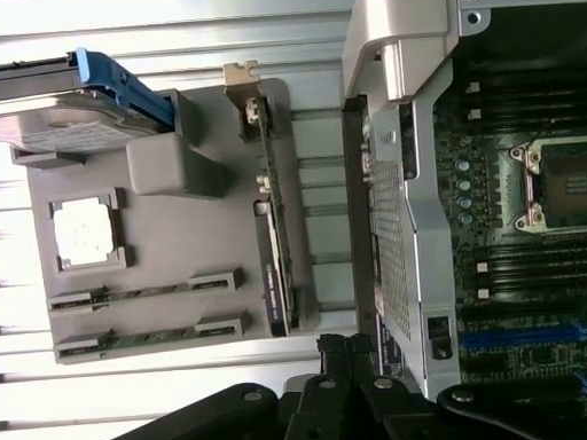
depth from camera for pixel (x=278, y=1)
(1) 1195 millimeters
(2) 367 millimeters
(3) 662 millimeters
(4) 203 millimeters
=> (2)
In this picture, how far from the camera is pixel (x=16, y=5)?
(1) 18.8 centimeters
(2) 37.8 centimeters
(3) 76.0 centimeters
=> (2)
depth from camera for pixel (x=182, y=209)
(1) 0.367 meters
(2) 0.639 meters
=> (1)
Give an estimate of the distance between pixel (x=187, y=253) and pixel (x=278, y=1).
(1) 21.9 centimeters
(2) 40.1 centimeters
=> (1)
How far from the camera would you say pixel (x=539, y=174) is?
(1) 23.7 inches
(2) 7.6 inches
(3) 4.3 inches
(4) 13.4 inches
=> (4)
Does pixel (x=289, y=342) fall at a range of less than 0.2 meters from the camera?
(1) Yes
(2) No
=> (2)
